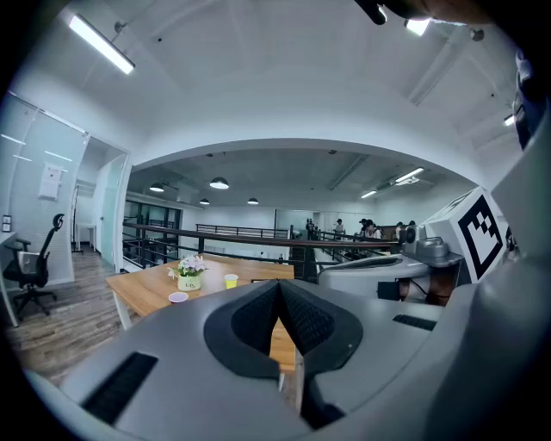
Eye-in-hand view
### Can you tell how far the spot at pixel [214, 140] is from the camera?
The spot at pixel [214, 140] appears at a camera distance of 1.52 metres.

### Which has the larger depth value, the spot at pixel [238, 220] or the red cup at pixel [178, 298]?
Given the spot at pixel [238, 220] and the red cup at pixel [178, 298], the farther one from the lens is the spot at pixel [238, 220].

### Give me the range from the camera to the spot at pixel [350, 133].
The spot at pixel [350, 133] has a depth from the camera of 1.30 metres.

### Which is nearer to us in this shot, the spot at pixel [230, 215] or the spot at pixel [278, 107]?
Between the spot at pixel [230, 215] and the spot at pixel [278, 107], the one more in the foreground is the spot at pixel [278, 107].

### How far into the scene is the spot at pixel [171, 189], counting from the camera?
From where the picture was taken, the spot at pixel [171, 189] is about 4.47 metres away.

